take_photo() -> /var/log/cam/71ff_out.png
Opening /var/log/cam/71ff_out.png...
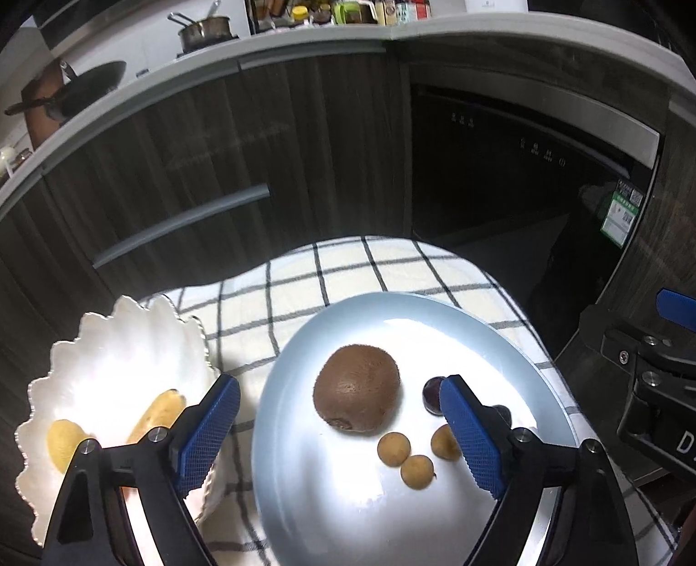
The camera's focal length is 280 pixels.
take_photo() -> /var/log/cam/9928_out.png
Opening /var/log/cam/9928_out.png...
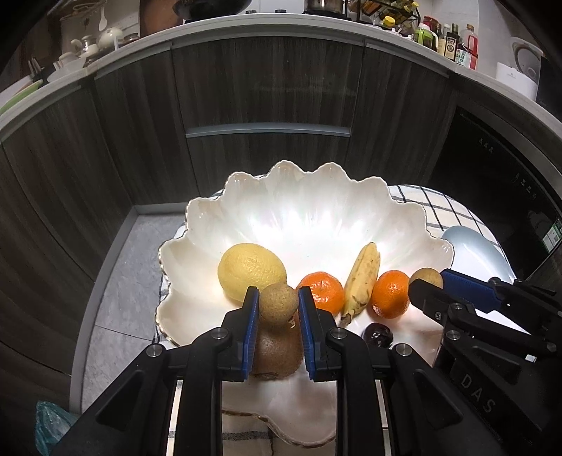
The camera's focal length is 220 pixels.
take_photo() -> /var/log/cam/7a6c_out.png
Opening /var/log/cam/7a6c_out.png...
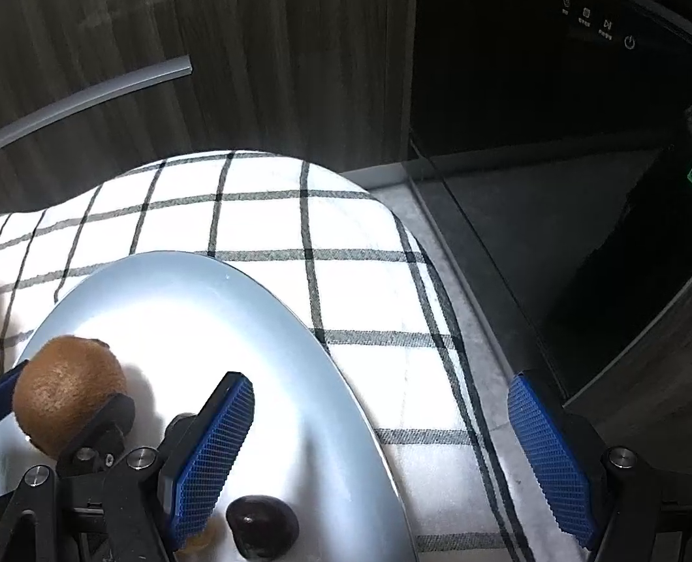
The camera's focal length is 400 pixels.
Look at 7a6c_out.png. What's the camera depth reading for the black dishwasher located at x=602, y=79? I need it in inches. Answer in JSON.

{"estimate_in": 10.3}

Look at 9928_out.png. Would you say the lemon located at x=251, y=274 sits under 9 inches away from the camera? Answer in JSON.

{"estimate": true}

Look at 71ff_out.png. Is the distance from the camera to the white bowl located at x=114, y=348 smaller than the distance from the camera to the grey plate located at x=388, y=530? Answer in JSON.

{"estimate": false}

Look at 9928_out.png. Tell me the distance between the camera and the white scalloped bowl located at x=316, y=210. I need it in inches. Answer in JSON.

{"estimate_in": 11.0}

